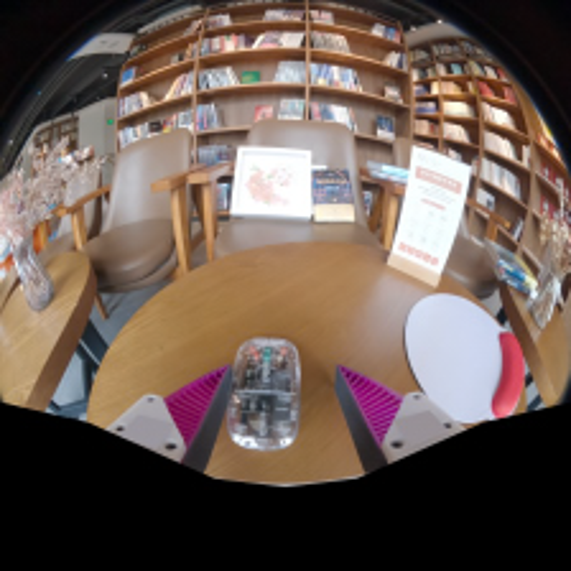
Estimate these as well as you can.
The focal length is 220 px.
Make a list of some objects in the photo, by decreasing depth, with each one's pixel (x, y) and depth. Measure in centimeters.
dark blue book: [386, 128], 141.9 cm
white framed picture: [268, 182], 78.6 cm
brown leather chair: [330, 144], 78.2 cm
dark blue book: [332, 192], 77.8 cm
brown leather chair: [136, 248], 61.6 cm
white sign board: [434, 200], 27.9 cm

